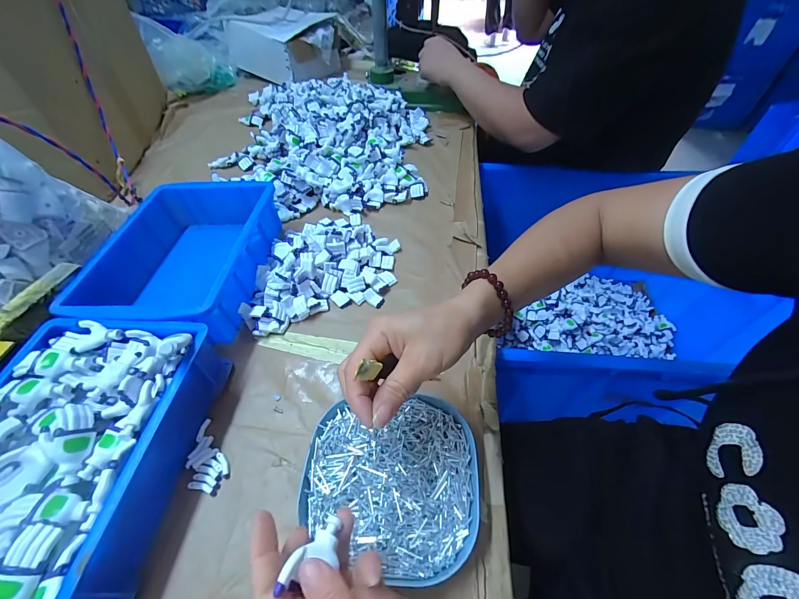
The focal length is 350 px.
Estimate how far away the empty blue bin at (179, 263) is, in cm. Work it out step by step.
Edge pixels: (51, 313), (271, 185)
Real size ≈ 33.9 cm
Apparent size = √((271 − 51)² + (313 − 185)²) = 255 px
Depth = focal length × real size ÷ apparent size = 350 × 33.9 ÷ 255 = 46.5 cm
